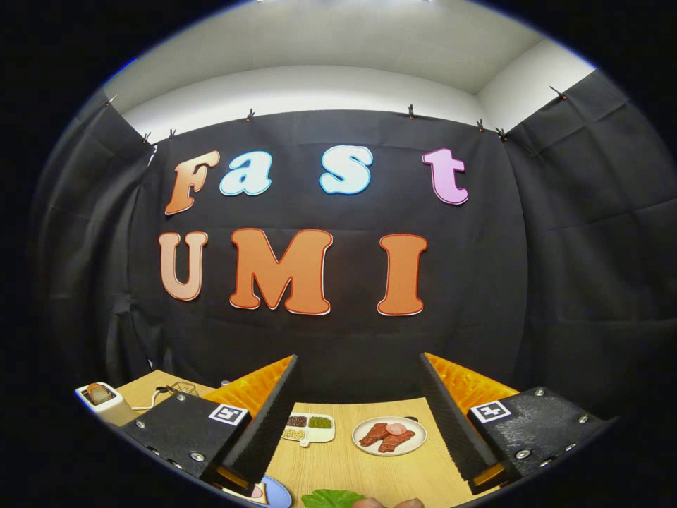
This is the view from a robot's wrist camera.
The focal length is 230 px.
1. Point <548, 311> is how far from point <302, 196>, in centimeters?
roughly 103.2 centimeters
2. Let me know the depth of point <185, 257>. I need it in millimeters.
roughly 791 millimeters
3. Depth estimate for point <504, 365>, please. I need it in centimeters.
roughly 63.1 centimeters
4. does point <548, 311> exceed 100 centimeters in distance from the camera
no
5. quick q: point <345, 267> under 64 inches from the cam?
yes
